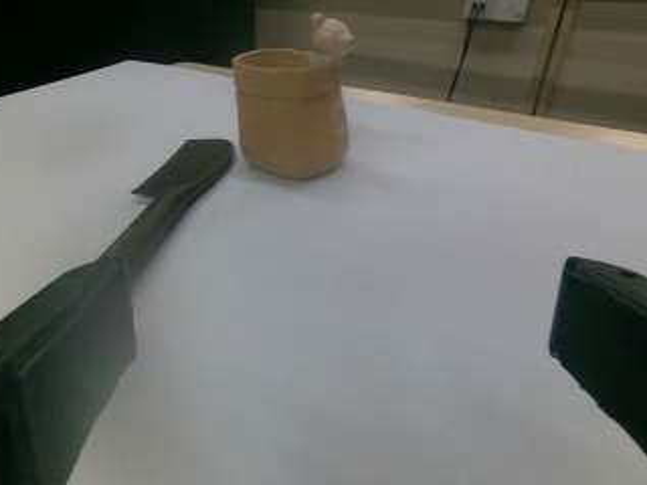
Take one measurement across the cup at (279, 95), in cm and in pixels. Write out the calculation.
Real size ≈ 7.6 cm
Edge pixels: (236, 94), (343, 98)
Size in pixels = √((343 − 236)² + (98 − 94)²) = 107 px
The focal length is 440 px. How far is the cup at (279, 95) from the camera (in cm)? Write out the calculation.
Distance from the camera = focal length × real size / size in pixels = 440 × 7.6 / 107 = 31.3 cm
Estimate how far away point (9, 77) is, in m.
0.812
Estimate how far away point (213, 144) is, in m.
0.374
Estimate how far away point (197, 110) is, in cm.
45.7
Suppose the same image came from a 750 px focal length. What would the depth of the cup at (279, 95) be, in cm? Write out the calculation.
Distance from the camera = focal length × real size / size in pixels = 750 × 7.6 / 107 = 53.3 cm
